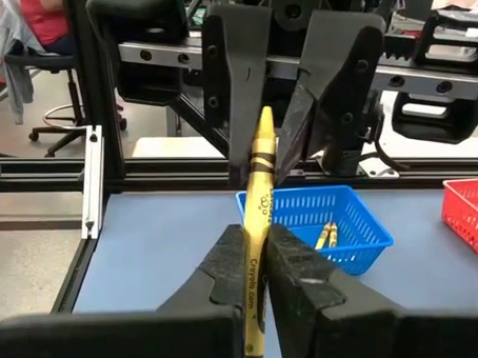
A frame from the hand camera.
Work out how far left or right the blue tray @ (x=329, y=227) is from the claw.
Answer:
right by 12.8 cm
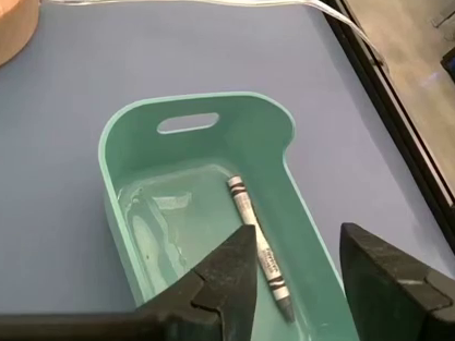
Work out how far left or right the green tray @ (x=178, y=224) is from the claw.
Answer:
left by 5.8 cm
